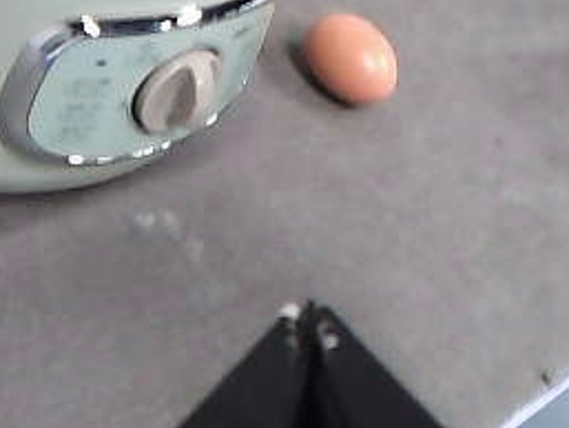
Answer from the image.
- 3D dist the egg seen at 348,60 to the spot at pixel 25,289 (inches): 8.9
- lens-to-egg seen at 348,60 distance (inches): 21.4
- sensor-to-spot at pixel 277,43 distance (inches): 22.5
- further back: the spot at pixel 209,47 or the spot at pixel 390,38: spot at pixel 390,38
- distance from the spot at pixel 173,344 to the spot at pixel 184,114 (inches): 3.7
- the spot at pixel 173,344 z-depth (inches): 16.3
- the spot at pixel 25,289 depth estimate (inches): 15.8
